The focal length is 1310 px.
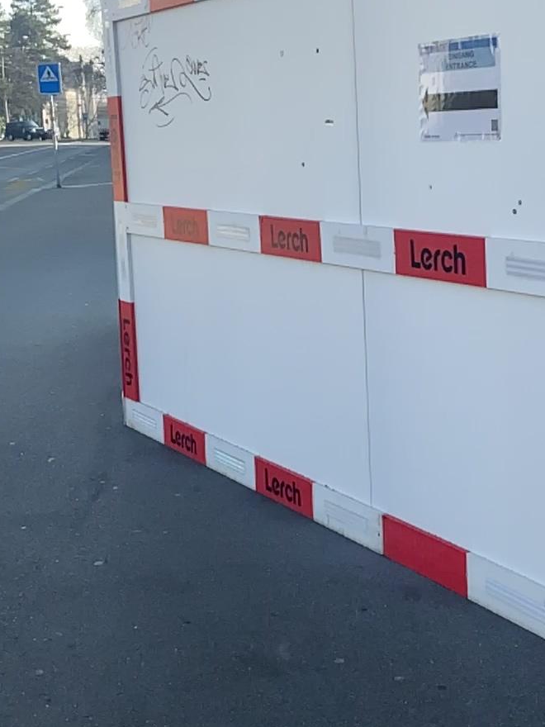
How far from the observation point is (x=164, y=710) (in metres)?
3.45

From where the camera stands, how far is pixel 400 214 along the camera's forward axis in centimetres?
417

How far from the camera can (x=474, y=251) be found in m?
3.83

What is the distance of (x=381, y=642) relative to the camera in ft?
12.4

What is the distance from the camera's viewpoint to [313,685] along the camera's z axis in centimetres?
353

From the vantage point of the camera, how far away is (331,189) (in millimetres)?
4541

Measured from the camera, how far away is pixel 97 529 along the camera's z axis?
16.4 ft

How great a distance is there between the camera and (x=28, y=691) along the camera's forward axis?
3.61 meters

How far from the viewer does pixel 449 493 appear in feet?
13.6
